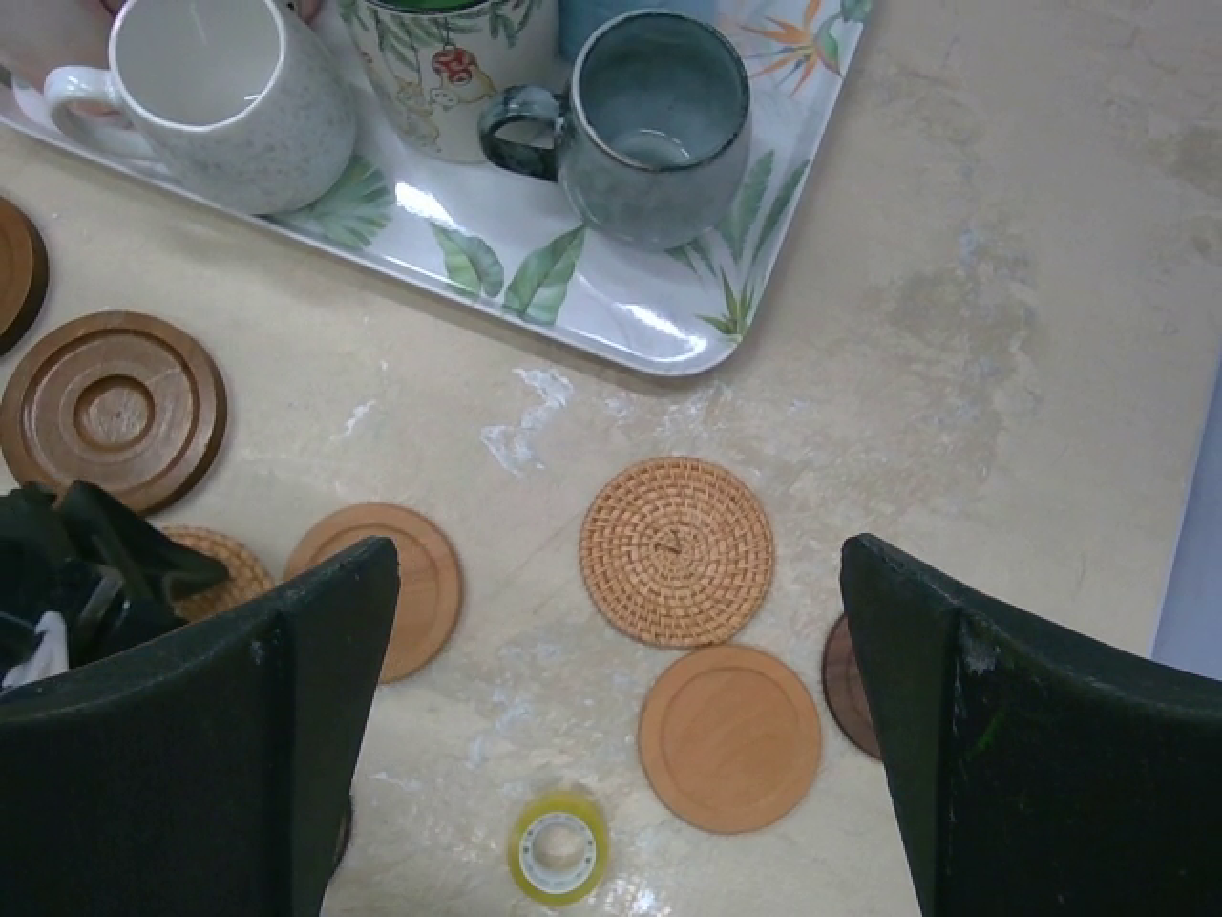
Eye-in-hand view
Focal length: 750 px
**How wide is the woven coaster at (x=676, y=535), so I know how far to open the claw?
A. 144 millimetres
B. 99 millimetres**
B

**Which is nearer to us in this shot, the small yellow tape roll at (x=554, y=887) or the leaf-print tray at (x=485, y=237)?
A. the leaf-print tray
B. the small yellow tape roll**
B

